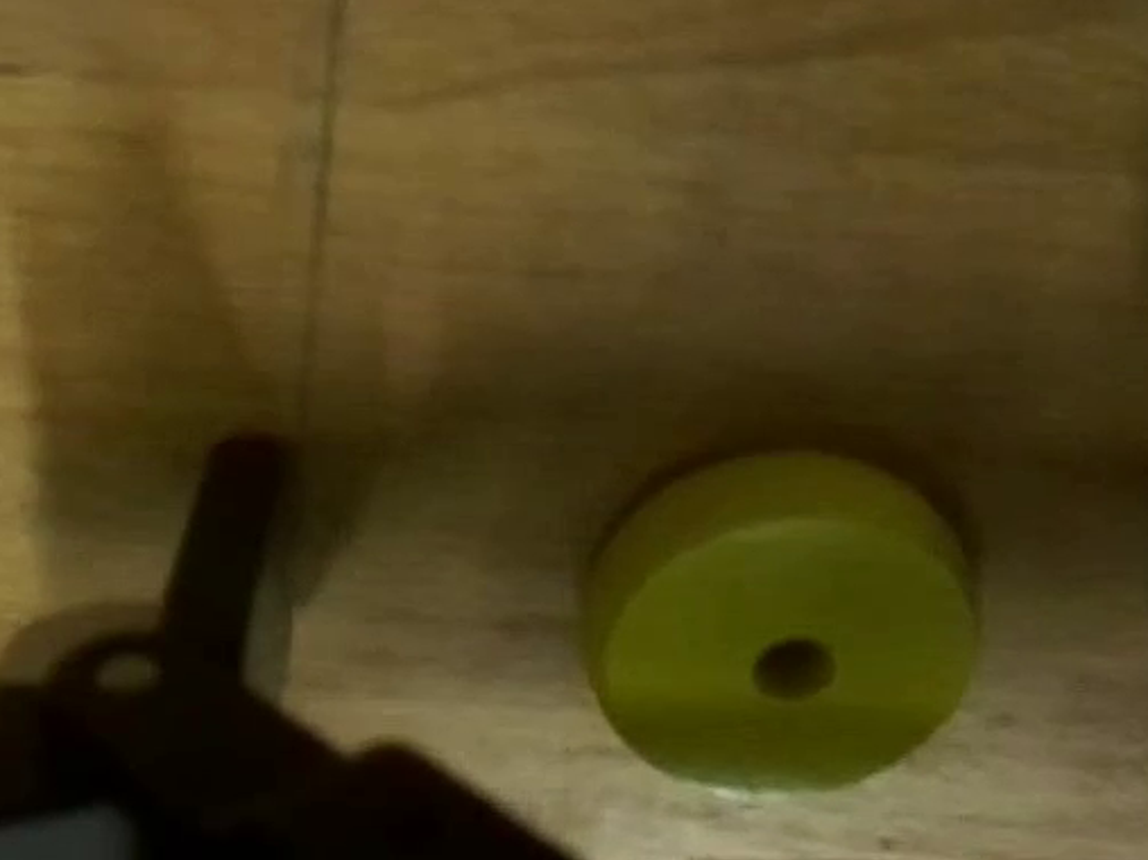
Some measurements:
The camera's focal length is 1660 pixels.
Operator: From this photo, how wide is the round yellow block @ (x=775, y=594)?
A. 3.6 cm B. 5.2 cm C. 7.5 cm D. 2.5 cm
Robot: A.
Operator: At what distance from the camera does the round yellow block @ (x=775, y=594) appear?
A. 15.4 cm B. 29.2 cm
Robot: A.
